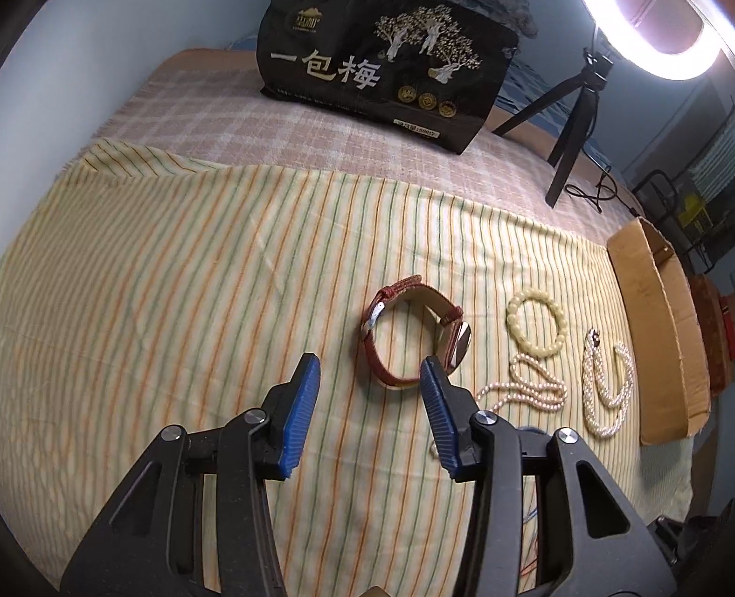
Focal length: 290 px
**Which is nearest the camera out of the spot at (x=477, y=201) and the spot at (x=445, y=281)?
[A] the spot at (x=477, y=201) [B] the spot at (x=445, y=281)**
B

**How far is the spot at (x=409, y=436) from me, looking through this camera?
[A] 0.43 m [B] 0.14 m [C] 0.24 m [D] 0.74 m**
B

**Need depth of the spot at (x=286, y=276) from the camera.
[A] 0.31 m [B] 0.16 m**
B

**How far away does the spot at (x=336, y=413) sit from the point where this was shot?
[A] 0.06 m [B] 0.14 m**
B

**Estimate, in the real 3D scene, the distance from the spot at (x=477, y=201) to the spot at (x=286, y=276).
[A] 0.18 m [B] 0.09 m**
A

